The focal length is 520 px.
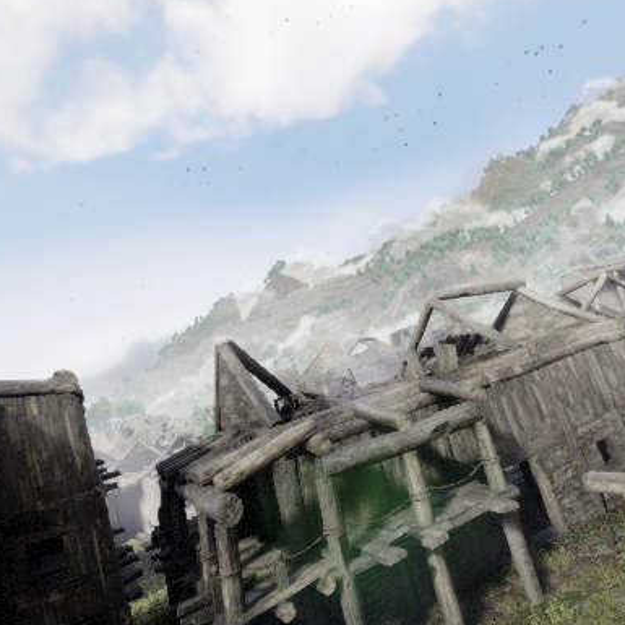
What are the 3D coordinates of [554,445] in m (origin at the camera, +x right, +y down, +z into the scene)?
(7.97, 4.37, 16.57)

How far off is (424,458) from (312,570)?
5.08 meters

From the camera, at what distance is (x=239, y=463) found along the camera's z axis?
1156 centimetres

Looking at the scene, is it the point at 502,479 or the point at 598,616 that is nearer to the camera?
the point at 598,616

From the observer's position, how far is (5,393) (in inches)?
505

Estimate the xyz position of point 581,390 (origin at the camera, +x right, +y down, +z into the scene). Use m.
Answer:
(9.55, 2.77, 17.68)

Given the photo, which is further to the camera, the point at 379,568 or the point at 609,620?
the point at 379,568

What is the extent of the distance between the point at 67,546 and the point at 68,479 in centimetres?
144

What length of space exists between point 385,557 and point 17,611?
26.2 feet

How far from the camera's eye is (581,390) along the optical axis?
58.0 ft

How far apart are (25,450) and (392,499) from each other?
917cm

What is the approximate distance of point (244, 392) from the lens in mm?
16329

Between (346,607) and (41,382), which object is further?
(41,382)

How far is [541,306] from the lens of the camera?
22.5m

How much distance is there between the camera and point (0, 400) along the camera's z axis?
12.8 m

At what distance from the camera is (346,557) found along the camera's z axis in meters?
11.5

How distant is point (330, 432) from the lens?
47.0ft

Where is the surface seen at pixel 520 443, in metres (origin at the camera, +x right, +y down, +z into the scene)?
(6.69, 4.21, 16.25)

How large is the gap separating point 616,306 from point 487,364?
37649mm

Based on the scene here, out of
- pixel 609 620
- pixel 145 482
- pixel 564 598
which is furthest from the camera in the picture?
pixel 145 482

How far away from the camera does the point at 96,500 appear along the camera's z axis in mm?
13004

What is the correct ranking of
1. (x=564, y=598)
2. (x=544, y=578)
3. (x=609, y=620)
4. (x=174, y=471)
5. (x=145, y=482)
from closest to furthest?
(x=609, y=620) → (x=564, y=598) → (x=544, y=578) → (x=174, y=471) → (x=145, y=482)

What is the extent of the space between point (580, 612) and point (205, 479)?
9195mm
